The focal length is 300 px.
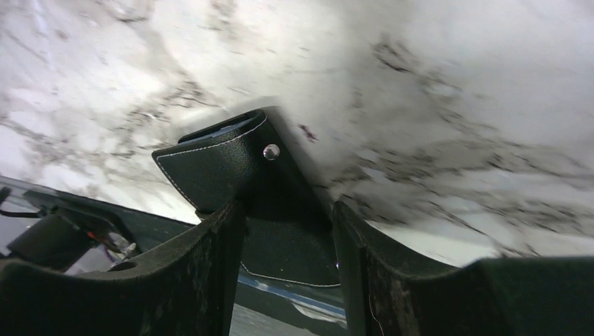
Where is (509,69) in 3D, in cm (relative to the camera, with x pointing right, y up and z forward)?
(5.7, 2.7, 8.1)

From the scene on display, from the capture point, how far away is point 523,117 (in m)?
0.088

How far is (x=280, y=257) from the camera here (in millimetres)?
170

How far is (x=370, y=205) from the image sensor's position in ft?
0.457

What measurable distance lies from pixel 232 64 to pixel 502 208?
0.380ft

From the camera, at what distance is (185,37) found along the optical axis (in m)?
0.121

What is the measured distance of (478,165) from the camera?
0.103m

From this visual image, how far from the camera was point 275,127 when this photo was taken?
0.132 metres

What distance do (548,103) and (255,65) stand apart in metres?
0.094

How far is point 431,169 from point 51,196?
43.2 centimetres

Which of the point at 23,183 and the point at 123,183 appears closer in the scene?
the point at 123,183

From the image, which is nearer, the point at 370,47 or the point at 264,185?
the point at 370,47

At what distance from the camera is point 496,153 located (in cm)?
9.8

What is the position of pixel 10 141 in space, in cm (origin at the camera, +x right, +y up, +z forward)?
(-28.5, 2.8, 29.7)

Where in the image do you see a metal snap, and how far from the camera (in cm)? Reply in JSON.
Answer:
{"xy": [272, 152], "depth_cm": 12.9}

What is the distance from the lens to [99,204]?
1.013 feet

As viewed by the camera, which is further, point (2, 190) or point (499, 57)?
point (2, 190)

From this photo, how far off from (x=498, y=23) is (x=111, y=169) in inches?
10.16
